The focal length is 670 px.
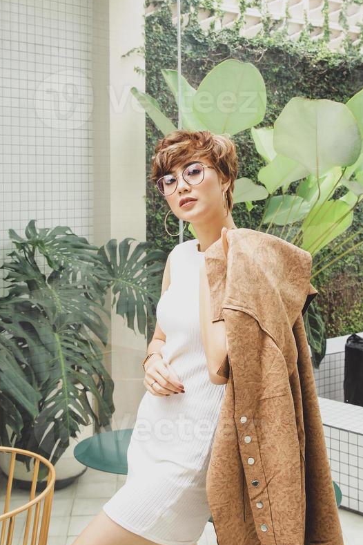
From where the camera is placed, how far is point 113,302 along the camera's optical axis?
1.98 m

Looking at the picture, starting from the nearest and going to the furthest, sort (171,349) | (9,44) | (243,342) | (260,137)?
(243,342) < (171,349) < (9,44) < (260,137)

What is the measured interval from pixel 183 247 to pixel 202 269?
7.6 inches

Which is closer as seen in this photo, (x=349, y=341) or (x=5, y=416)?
(x=5, y=416)

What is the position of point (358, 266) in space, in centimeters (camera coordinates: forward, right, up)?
(290, 77, 3)

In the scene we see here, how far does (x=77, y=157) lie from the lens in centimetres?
189

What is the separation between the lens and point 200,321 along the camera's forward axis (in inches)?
46.5

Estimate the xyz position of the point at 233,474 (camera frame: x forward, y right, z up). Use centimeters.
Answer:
(114, 9, -34)

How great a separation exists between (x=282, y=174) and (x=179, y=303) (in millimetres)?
1140

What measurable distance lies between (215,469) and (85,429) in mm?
883

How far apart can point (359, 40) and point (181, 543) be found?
226 cm

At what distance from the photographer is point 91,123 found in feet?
6.25

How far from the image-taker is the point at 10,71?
5.90 feet

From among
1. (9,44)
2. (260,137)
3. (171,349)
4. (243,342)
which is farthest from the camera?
(260,137)

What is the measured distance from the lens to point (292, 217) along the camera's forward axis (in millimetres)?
2546

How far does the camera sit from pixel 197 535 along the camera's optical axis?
1.29 meters

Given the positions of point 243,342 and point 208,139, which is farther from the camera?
point 208,139

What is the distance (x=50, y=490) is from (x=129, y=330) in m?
0.90

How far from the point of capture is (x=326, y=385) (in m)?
2.90

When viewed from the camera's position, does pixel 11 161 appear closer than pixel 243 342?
No

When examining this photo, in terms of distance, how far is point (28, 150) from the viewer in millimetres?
1835

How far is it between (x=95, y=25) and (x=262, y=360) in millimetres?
1186

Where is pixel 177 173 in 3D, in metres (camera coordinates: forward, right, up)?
(1.32, -0.01, 0.20)
